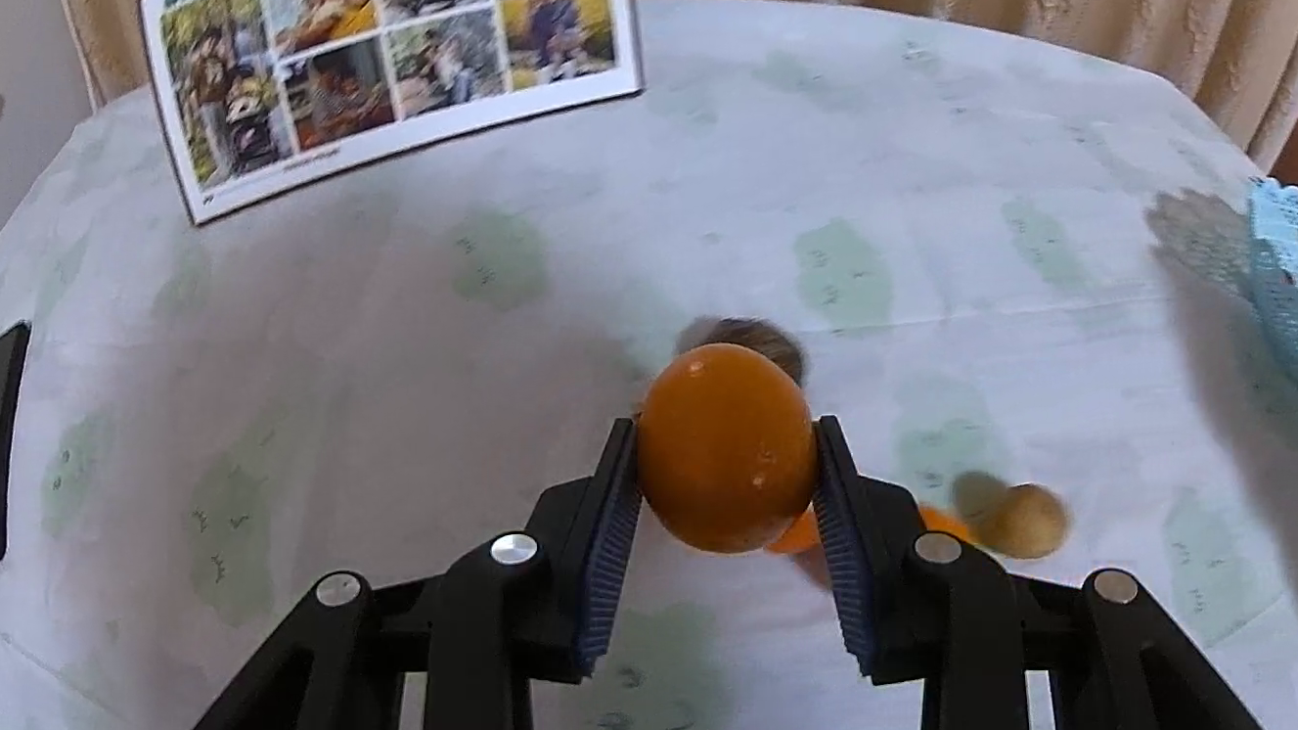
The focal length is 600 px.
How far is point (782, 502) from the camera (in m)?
0.10
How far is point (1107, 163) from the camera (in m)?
0.37
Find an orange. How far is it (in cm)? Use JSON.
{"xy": [729, 458], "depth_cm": 9.9}
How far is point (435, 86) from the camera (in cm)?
29.7
